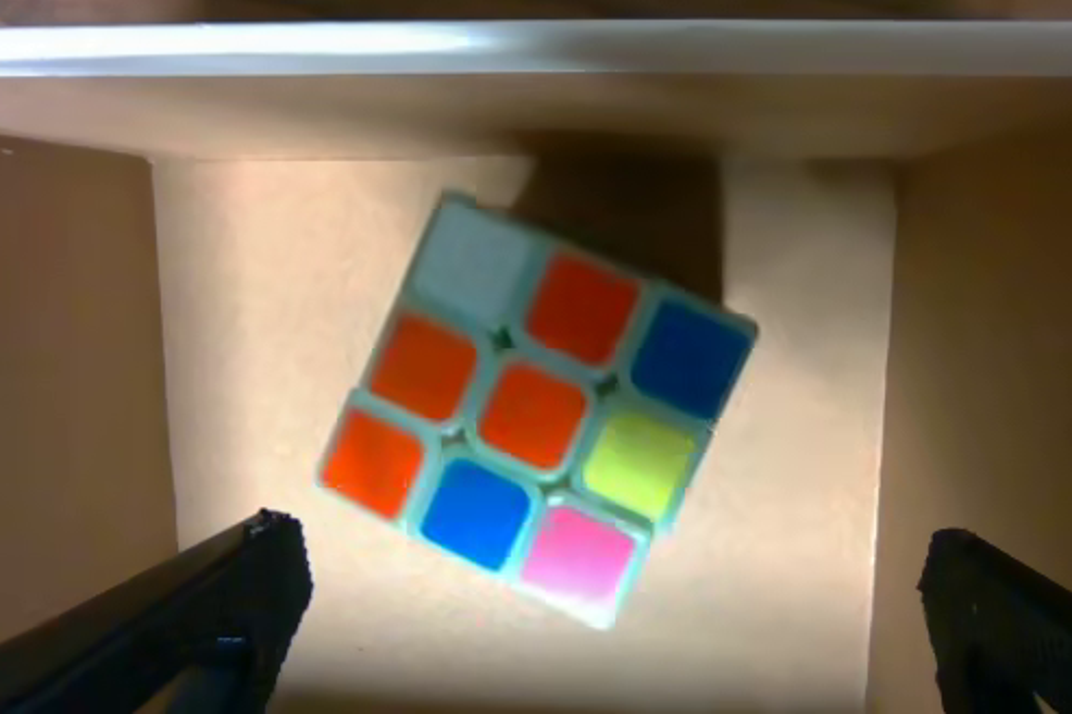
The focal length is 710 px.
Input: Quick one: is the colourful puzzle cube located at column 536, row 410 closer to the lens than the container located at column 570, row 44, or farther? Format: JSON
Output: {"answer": "farther"}
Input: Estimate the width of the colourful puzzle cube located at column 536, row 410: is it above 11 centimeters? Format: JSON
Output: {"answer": false}
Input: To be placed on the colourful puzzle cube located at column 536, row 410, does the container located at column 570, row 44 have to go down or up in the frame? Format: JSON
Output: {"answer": "down"}
